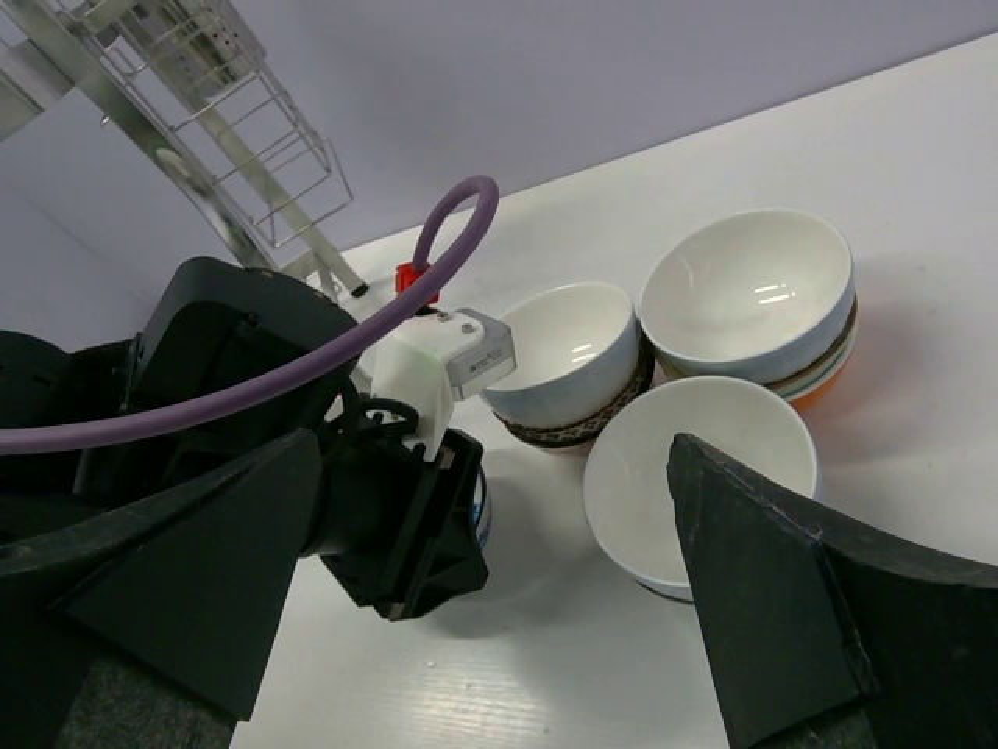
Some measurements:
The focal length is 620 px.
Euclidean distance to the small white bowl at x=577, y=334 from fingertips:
0.29 m
